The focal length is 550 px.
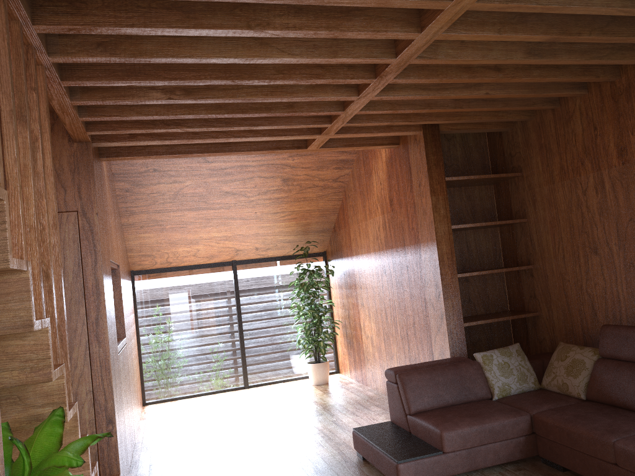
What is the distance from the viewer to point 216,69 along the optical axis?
2.74 metres

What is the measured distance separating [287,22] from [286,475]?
2.77 metres

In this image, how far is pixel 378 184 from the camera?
5.20 meters

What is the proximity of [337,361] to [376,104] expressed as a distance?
164 inches

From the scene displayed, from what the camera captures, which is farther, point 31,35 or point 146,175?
point 146,175

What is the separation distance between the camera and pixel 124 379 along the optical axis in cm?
430

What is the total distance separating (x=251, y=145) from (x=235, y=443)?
2389 millimetres

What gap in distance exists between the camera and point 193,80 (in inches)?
107

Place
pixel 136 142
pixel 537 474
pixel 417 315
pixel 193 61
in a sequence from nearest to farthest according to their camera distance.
1. pixel 193 61
2. pixel 537 474
3. pixel 136 142
4. pixel 417 315

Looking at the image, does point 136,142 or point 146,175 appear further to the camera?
point 146,175

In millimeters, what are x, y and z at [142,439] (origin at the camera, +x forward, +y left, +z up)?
(4856, 1627, -1755)

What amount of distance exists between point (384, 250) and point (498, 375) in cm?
176

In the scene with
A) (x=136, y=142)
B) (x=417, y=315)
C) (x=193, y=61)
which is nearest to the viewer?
(x=193, y=61)

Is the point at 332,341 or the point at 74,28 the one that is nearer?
the point at 74,28

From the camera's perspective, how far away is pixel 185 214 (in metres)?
5.80

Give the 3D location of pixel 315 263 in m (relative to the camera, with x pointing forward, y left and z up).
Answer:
(7.05, 0.14, -0.28)

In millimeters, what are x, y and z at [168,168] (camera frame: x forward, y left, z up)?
(5207, 1498, 685)

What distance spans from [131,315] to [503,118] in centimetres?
411

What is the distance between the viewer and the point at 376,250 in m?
5.41

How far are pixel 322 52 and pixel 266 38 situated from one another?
0.88ft

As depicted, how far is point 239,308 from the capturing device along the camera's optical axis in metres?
6.70

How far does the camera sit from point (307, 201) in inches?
242

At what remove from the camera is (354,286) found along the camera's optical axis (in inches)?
241
